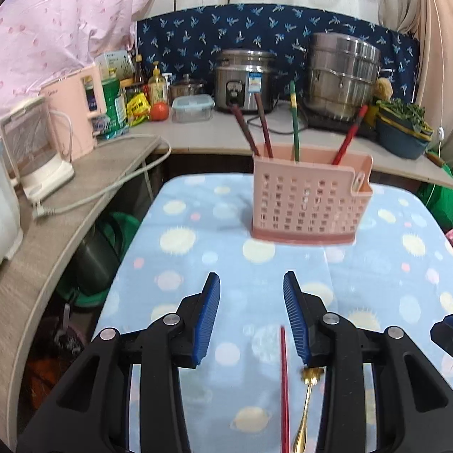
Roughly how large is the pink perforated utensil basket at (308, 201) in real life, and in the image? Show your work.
True span ≈ 15.6 cm
Edge pixels: (310, 244), (314, 147)
Span in the image = √((314 - 310)² + (244 - 147)²) = 97 px
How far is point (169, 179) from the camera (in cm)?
71.5
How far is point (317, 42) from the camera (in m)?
0.540
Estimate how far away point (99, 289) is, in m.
0.458
